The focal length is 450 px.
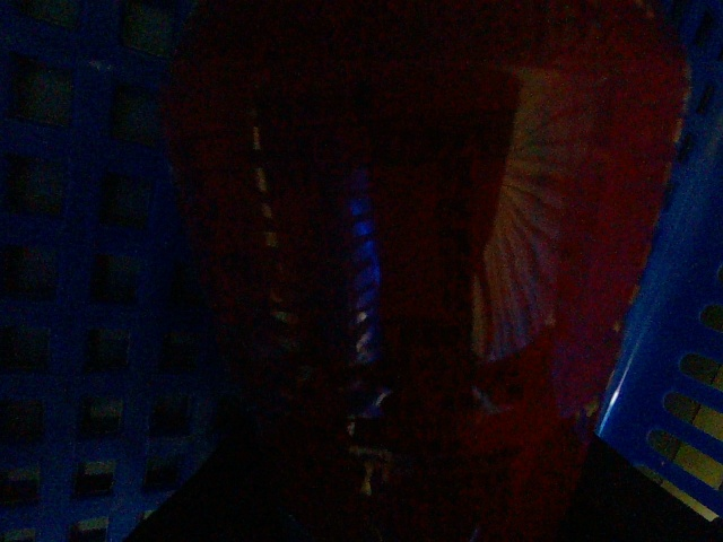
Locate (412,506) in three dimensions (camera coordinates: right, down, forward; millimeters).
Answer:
(7, 31, 60)

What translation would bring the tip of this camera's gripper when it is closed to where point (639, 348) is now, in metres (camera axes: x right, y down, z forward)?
(0.083, 0.001, 0.045)

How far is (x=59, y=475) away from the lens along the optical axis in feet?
0.272

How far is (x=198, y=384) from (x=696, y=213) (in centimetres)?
14.5

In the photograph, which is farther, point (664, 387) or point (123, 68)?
point (664, 387)

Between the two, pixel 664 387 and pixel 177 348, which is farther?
pixel 664 387

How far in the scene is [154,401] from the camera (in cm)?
8.6

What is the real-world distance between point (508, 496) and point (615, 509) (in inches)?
0.60

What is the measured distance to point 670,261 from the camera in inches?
5.32

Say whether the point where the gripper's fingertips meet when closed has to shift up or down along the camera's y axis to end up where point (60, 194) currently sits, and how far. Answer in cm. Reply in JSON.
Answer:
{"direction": "up", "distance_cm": 3.5}

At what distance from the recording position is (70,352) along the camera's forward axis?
0.251 ft

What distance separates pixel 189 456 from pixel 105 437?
1.7 centimetres

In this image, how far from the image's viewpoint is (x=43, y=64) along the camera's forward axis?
2.47 inches

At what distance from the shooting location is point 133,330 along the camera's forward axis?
8.0 cm

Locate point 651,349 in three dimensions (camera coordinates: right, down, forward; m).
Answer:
(0.095, 0.024, 0.146)

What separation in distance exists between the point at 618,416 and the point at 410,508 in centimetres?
12.4

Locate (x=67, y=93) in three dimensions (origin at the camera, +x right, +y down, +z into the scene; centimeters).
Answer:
(-4.3, -2.7, 6.5)

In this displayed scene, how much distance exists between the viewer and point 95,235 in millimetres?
72

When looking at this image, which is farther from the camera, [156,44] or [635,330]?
[635,330]

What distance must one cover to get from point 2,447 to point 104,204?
4.6 centimetres

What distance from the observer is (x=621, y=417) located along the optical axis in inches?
5.98

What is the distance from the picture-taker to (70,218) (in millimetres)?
70

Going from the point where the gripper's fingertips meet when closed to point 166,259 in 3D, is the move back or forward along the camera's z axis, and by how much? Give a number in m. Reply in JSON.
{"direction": "back", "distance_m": 0.022}

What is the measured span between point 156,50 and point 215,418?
0.224ft

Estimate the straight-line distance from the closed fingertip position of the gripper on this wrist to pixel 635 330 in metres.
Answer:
0.089
